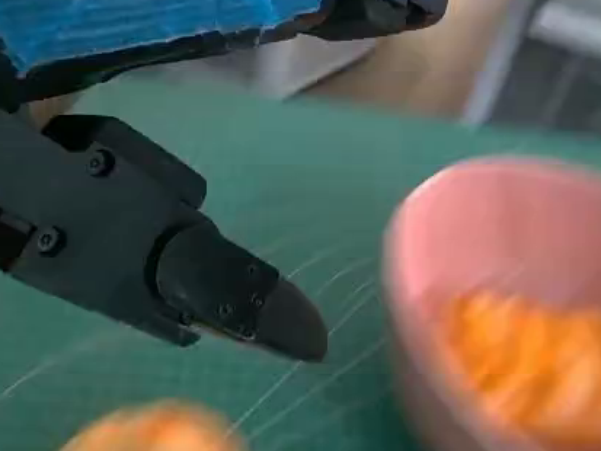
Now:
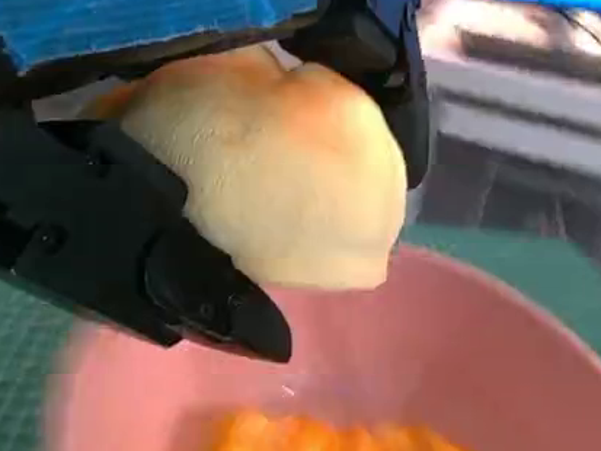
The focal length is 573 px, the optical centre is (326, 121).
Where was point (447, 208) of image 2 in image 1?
[524, 106]
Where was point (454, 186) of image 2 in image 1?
[536, 81]
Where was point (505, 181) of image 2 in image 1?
[588, 78]
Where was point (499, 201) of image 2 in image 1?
[579, 97]
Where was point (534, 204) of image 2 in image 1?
out of view
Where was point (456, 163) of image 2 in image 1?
[540, 58]
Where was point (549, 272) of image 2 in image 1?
out of view
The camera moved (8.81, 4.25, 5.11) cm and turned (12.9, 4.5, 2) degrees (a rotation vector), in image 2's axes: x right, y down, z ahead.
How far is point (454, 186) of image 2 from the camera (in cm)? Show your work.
Match in image 1: (536, 81)
Lens distortion: small
Corrected for the turn = (536, 81) rotated by (-12.9, -4.5, -2) degrees = (488, 204)
Shift in x = 488 - 454 = 34 px
Pixels from centre = 488 - 326 = 162 px
Depth = (focal length * move right - pixels from centre * move ahead) / shift = (573 * 8.81 - 162 * 5.11) / 34 = (5048.13 - 827.82) / 34 = 4220.31 / 34 = 124.1 cm
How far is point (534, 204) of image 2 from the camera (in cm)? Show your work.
Match in image 1: out of view, so can't triangulate
Estimated depth: about 119.7 cm
